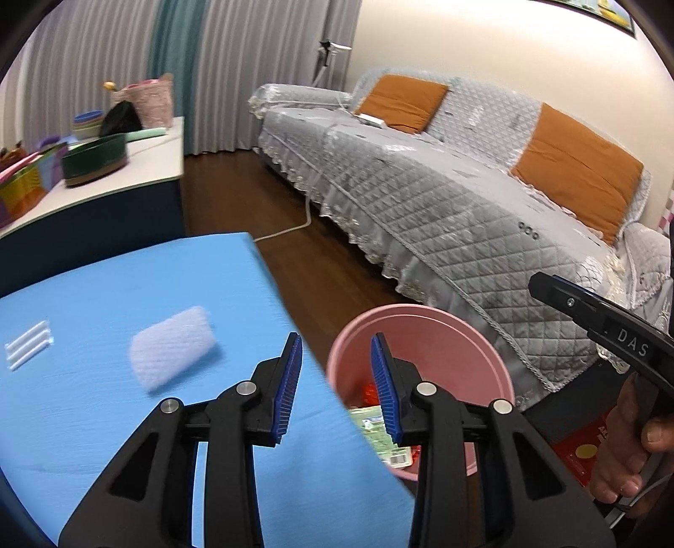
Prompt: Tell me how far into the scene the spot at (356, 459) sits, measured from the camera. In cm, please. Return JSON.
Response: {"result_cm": 16.3}

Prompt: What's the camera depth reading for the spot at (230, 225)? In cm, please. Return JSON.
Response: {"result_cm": 99.1}

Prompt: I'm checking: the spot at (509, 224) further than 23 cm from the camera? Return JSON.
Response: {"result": true}

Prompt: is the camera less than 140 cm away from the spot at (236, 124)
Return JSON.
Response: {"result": false}

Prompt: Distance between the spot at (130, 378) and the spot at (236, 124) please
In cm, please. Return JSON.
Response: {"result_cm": 215.0}

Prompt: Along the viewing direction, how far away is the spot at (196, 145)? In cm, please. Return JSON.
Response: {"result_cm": 165.0}

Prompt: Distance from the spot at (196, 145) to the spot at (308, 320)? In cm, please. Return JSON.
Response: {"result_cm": 182.3}

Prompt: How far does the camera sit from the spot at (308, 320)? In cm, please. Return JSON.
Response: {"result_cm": 68.4}

